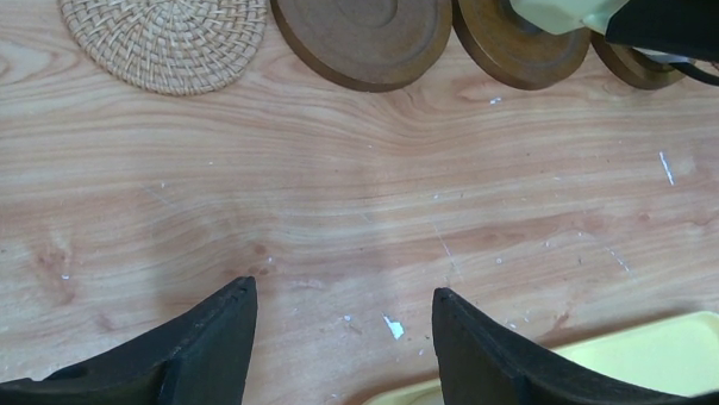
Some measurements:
The tan woven coaster seen at 169,17 sideways from the fingers: how far?
90 mm to the left
How far apart are the fingertips and the bare dark brown coaster seen at 630,66?
307 mm
Is the gripper going to be short of the tan woven coaster seen at 169,17 even after moving 310 mm in the direction it points? Return a boolean.
false
